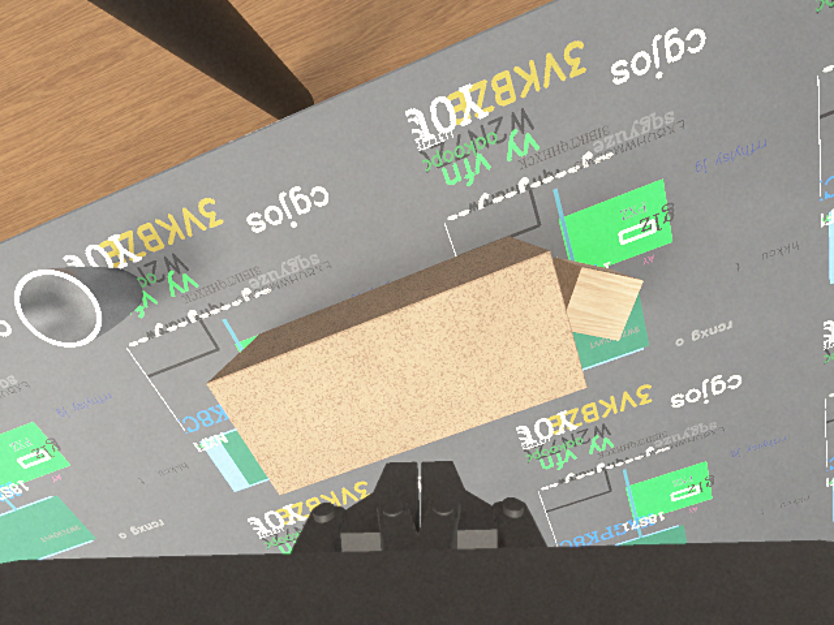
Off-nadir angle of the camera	18 degrees
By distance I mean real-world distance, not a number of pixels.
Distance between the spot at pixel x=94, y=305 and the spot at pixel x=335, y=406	17.3 cm
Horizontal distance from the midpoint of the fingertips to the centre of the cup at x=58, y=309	23.2 cm
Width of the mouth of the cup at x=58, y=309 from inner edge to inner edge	4.7 cm
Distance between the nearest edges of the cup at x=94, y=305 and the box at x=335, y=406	8.6 cm
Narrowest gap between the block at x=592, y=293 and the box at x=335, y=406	0.5 cm
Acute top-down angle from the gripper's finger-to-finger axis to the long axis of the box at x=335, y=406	19 degrees
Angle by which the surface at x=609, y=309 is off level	0 degrees
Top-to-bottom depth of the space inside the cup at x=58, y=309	4.6 cm
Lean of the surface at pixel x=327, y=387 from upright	90 degrees
